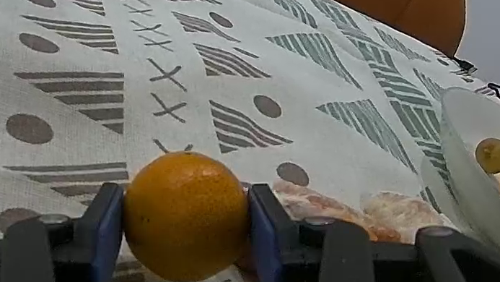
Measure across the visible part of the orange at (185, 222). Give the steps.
Real span ~ 3.5 cm
Opposite edges: (185, 152), (185, 281)
Span in pixels = 281 - 152 = 129 px
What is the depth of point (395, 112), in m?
0.38
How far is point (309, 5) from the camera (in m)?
0.50
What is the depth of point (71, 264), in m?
0.10
